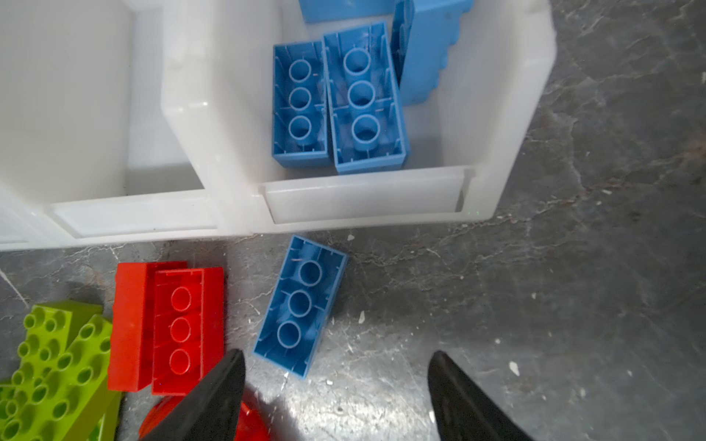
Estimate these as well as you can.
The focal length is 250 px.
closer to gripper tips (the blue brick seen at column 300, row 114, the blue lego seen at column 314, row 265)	the blue lego
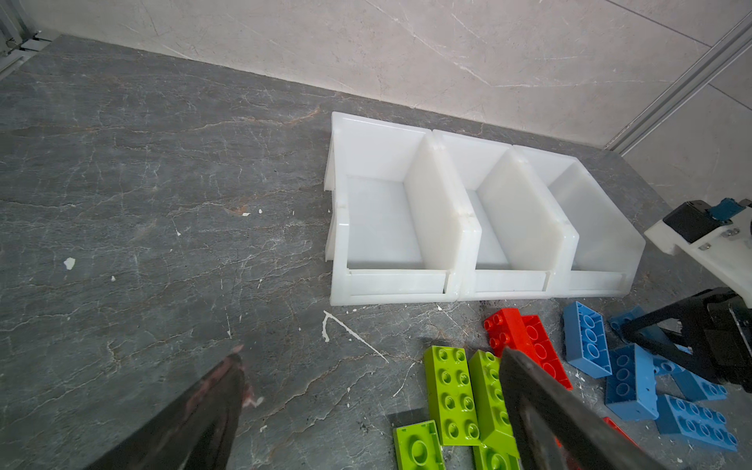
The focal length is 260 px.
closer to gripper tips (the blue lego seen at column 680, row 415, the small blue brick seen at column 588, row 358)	the small blue brick
